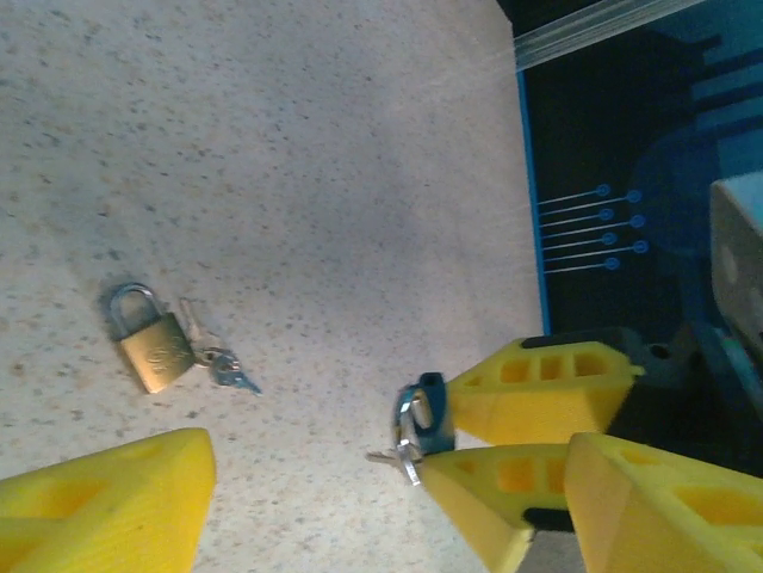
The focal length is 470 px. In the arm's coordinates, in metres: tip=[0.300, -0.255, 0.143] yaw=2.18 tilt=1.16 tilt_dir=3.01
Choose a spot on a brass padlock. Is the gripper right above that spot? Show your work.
Brass padlock: pixel (160, 352)
Going straight down, the gripper lands at: (78, 434)
Gap right in the picture ≈ 0.020 m
Gap up in the picture ≈ 0.030 m
Picture right, in the arm's axes = (cos(yaw), sin(yaw)) = (cos(2.18), sin(2.18)) = (-0.572, 0.820)
Picture up, in the arm's axes = (-sin(yaw), cos(yaw)) = (-0.820, -0.572)
Move = gap right × picture right + gap up × picture up = 0.020 × (-0.572, 0.820) + 0.030 × (-0.820, -0.572) = (-0.036, -0.001) m
Target = tip + move = (0.300, -0.255) + (-0.036, -0.001) = (0.264, -0.256) m
Distance to move = √((-0.036)² + (-0.001)²) = 0.036 m
Lined up (within 0.02 m)? 0.036 ≥ 0.02, so no
